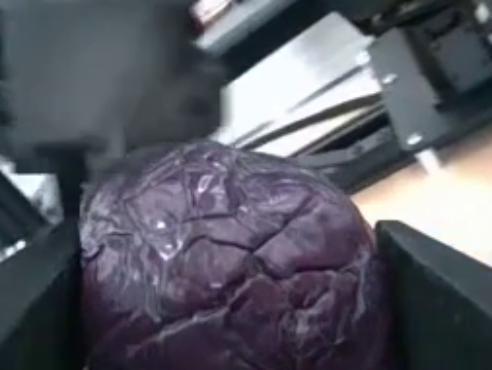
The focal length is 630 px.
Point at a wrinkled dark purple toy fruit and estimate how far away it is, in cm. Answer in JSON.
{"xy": [228, 293], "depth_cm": 7.7}
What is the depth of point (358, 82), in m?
0.581
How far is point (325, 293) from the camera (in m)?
0.081
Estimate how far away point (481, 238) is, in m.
0.347
